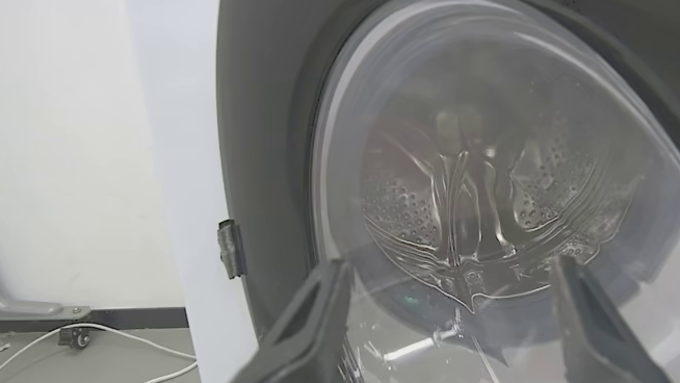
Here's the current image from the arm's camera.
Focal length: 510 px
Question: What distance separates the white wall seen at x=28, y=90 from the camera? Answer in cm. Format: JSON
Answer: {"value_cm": 109.9}

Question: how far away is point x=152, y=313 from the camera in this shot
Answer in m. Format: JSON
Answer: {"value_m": 1.226}

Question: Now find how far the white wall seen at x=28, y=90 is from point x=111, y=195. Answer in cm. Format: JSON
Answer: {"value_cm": 23.2}

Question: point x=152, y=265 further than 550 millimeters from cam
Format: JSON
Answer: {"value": true}

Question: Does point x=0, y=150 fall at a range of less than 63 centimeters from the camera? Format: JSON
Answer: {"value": false}

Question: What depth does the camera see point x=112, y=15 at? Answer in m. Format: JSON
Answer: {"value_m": 1.022}

